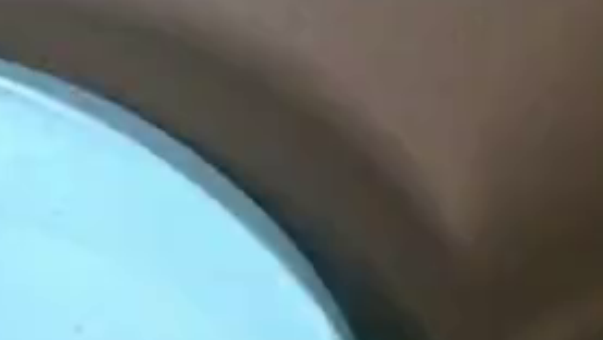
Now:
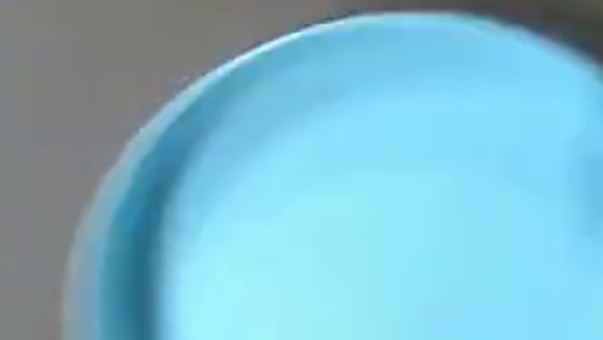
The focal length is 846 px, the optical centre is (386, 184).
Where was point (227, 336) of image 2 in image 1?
out of view
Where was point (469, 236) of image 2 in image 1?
out of view
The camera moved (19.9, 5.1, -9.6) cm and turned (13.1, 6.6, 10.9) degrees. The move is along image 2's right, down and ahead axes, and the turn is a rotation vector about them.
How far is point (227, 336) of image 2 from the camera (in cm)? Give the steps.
Same point in image 1: out of view, so can't triangulate
Estimated depth ≈ 26.0 cm
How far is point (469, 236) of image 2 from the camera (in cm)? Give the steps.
Same point in image 1: out of view, so can't triangulate
Estimated depth ≈ 25.2 cm
